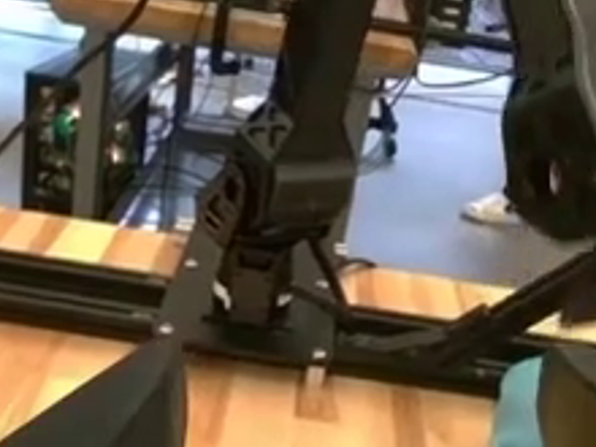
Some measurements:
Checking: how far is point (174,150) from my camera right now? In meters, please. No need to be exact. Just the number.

2.66

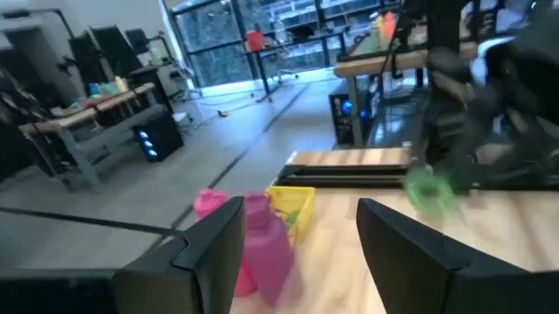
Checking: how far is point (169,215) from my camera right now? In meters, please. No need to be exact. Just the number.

2.46

